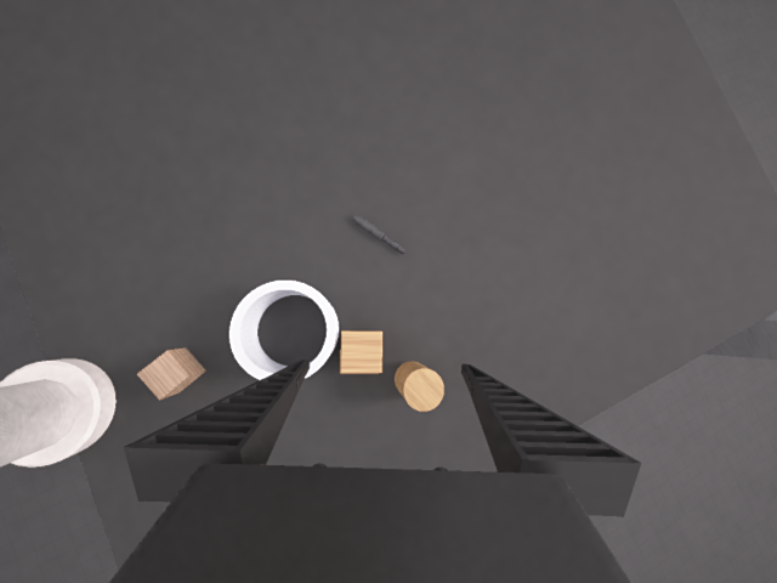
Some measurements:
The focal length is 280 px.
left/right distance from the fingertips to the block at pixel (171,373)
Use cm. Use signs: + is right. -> -19.5
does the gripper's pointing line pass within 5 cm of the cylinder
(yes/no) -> no
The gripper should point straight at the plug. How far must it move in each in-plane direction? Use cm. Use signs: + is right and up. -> -1.4, 6.0
